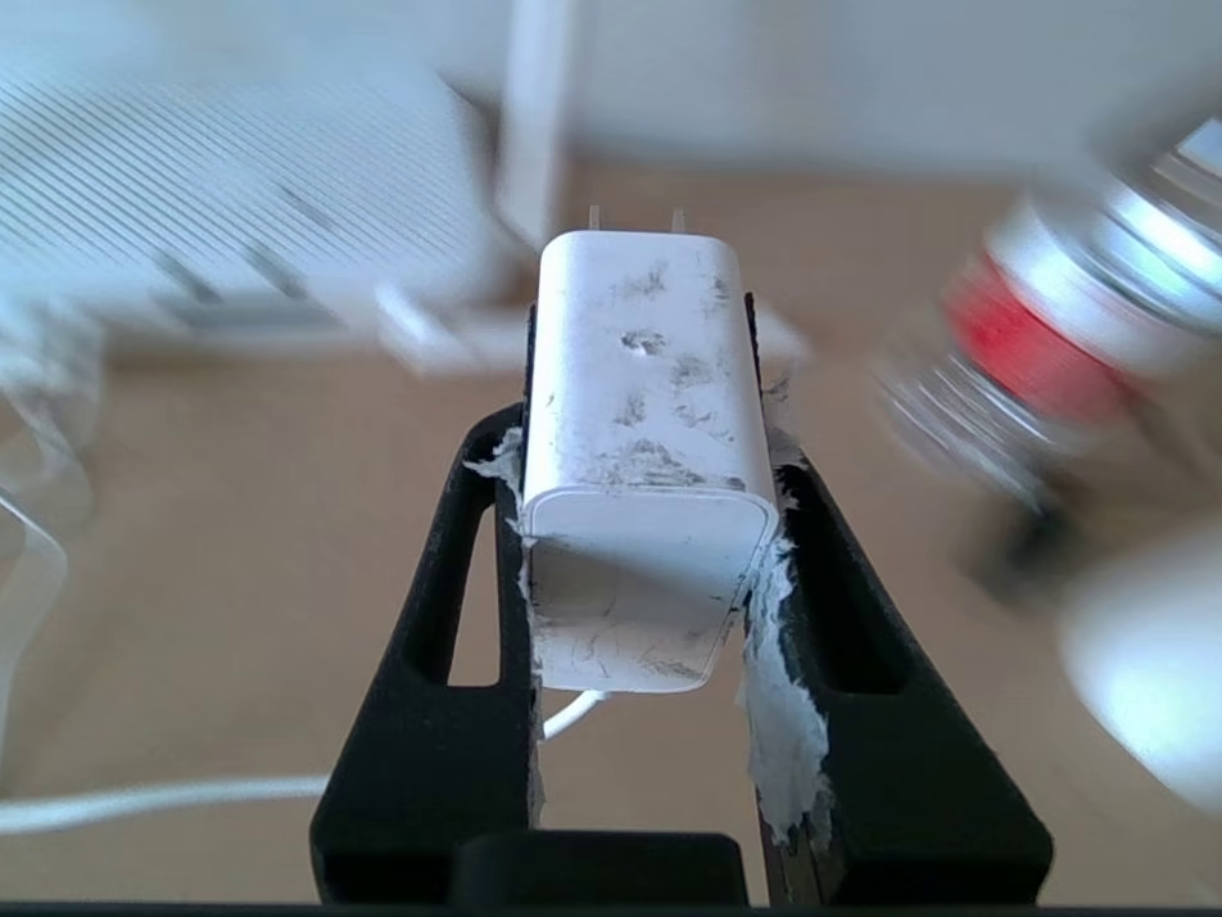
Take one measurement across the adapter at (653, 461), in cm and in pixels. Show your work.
Physical size ≈ 2.8 cm
Endpoints: (525, 461), (769, 461)
Apparent size = 769 - 525 = 244 px
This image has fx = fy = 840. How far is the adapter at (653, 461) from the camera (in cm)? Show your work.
Depth = focal length · physical size / apparent size = 840 · 2.8 / 244 = 9.6 cm
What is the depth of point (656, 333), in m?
0.105
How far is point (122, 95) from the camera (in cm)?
35.3
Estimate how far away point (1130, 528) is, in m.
0.360
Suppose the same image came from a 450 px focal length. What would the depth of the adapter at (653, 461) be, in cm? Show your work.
Depth = focal length · physical size / apparent size = 450 · 2.8 / 244 = 5.2 cm
